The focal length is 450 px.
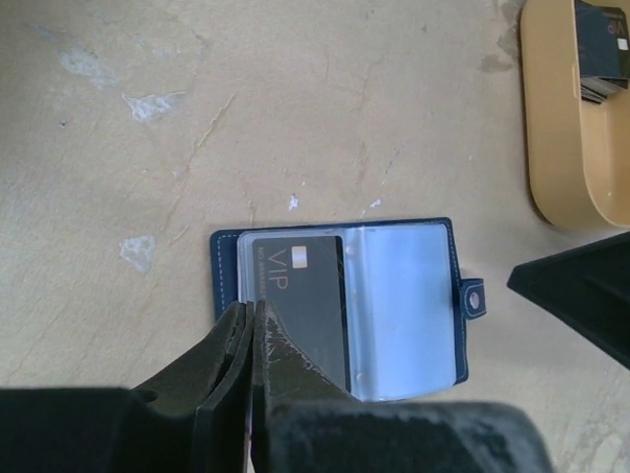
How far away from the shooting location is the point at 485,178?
0.317m

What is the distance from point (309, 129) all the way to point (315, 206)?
1.69 inches

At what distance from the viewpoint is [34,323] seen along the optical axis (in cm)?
17.9

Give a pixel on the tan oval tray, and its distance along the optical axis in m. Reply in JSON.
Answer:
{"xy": [559, 180], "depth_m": 0.311}

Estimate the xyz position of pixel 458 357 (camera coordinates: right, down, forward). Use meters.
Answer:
(0.085, 0.073, 0.277)

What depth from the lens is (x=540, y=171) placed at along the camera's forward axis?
32.3 centimetres

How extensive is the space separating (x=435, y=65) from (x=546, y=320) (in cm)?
19.7

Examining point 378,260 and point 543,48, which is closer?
point 378,260

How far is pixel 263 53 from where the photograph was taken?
0.242 metres

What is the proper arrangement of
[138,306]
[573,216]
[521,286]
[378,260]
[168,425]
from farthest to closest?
[573,216], [378,260], [521,286], [138,306], [168,425]

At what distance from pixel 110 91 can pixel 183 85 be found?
0.035 metres

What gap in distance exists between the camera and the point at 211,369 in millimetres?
85

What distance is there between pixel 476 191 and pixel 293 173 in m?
0.138

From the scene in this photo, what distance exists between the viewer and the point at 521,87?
0.343 metres

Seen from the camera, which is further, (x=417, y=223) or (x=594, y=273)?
(x=417, y=223)

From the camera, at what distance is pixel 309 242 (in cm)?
23.4

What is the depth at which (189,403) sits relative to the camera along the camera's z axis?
0.219 feet

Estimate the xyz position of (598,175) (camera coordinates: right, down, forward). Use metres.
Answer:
(0.223, -0.048, 0.371)
